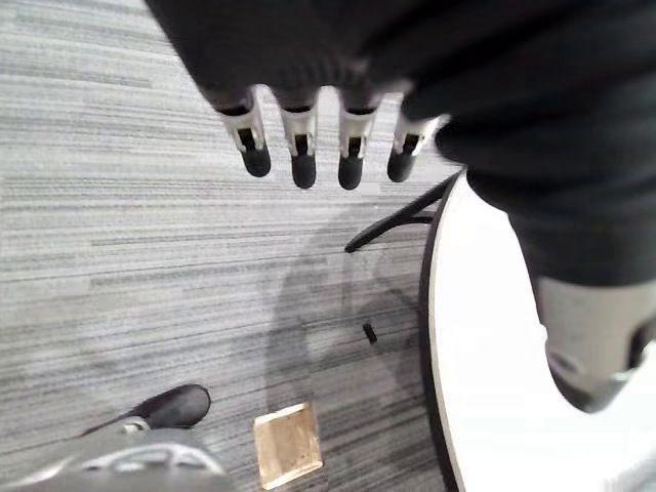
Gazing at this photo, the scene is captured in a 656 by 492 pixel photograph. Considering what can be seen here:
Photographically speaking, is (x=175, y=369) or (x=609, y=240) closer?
(x=609, y=240)

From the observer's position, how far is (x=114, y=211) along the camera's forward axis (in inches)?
20.10

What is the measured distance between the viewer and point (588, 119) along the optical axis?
51 millimetres

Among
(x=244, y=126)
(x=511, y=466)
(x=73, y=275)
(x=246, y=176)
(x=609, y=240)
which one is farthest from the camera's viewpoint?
(x=246, y=176)

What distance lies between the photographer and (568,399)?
115 mm

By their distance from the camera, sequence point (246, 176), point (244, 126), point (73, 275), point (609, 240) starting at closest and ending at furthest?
point (609, 240) → point (244, 126) → point (73, 275) → point (246, 176)

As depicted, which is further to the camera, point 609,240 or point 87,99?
point 87,99

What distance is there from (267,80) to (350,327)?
0.541 metres

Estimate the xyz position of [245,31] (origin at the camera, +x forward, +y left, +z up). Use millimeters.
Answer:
(62, 18, 45)

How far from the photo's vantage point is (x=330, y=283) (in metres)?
0.595

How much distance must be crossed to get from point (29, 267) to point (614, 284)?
641mm

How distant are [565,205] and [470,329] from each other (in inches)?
9.20

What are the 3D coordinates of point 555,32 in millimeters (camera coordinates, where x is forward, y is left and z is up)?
(45, -32, 32)

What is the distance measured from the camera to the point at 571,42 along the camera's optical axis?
0.044m

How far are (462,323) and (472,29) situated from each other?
0.254 meters

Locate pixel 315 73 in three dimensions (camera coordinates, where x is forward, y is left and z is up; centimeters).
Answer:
(7.3, 0.5, 4.3)

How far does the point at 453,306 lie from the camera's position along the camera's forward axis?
0.889ft

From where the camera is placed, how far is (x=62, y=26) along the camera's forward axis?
0.549 meters

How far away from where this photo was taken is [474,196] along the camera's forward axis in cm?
32.3

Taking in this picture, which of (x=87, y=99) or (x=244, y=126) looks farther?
(x=87, y=99)

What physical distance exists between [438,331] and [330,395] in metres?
0.350

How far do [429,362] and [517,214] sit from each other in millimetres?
209

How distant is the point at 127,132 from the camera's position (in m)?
0.545
